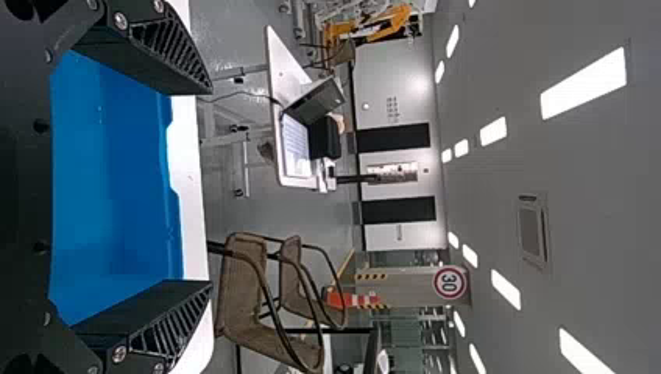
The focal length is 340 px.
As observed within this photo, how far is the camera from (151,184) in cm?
40.0

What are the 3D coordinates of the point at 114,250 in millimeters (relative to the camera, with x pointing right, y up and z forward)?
(-260, -76, 394)

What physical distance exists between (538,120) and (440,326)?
7.857 m

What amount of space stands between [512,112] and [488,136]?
3.327 ft

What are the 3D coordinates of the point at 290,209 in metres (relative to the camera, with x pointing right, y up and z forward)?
(-0.509, -0.274, 3.834)

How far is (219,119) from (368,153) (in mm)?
6630

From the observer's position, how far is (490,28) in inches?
194.43

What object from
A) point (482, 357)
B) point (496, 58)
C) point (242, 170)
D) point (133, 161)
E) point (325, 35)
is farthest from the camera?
point (482, 357)

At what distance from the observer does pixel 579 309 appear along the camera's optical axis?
314.6cm

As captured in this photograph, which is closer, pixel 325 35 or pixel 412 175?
pixel 325 35

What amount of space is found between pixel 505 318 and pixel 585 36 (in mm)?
4175

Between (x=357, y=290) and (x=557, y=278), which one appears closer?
(x=557, y=278)

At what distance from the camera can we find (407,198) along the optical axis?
29.223ft

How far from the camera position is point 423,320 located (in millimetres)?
9916

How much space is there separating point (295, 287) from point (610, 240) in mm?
2488

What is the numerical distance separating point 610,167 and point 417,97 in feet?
19.420

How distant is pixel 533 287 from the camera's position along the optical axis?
410.5 cm

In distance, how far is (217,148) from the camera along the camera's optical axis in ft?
7.340

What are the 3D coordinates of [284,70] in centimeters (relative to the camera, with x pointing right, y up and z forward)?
(-21.0, 47.0, 138.5)

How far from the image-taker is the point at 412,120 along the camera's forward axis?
27.127ft

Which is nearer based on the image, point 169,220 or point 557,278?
point 169,220

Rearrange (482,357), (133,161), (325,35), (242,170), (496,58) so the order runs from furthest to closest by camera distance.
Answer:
(482,357) → (325,35) → (496,58) → (242,170) → (133,161)

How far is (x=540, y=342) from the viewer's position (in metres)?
4.057
